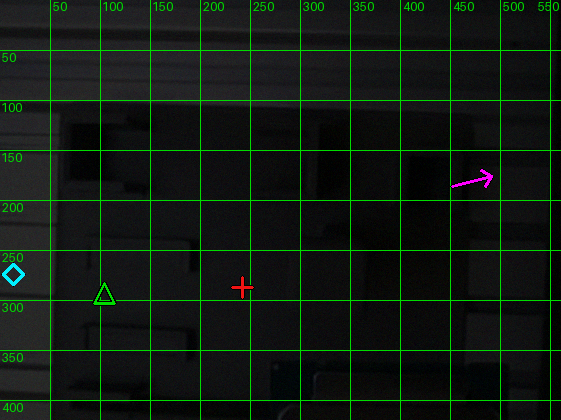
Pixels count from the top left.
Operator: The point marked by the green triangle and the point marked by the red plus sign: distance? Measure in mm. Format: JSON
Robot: {"answer_mm": 74}
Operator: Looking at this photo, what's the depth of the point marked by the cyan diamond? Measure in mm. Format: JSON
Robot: {"answer_mm": 451}
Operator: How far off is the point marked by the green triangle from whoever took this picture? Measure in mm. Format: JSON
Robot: {"answer_mm": 438}
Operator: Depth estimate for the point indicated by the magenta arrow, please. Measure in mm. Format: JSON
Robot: {"answer_mm": 427}
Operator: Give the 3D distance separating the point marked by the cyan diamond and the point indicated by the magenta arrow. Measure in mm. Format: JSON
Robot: {"answer_mm": 264}
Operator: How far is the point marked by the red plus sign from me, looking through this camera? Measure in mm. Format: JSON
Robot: {"answer_mm": 432}
